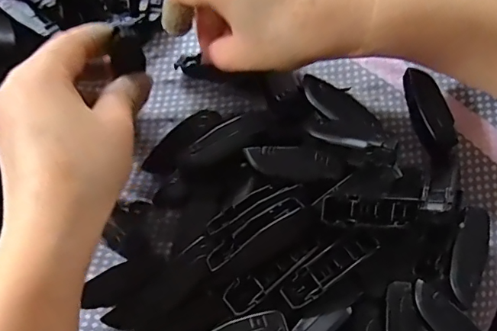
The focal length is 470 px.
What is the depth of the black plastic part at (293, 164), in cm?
25.2
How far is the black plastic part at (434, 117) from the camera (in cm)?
28.4
